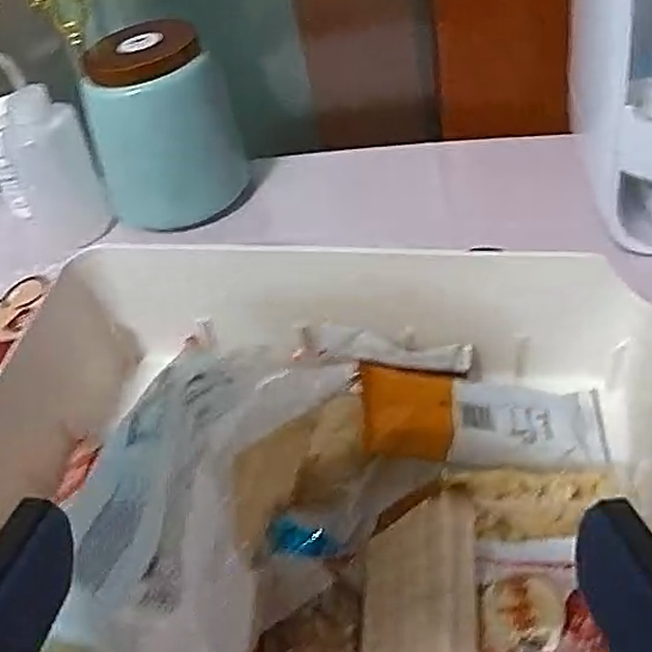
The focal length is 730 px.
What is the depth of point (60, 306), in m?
0.385
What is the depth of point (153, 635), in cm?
22.4
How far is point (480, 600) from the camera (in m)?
0.263
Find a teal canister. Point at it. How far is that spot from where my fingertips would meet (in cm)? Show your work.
Where the fingertips would meet: pixel (329, 508), depth ≈ 12.9 cm
Teal canister: pixel (158, 111), depth ≈ 48.3 cm
Ahead = object depth - fingertip depth = 48.3 - 12.9 = 35.4 cm
Right of the fingertips ≈ -11.5 cm
Down from the fingertips ≈ -17.1 cm
Straight-line distance = √(ahead² + right² + down²) = √(35.4² + (-11.5)² + (-17.1)²) = 41.0 cm
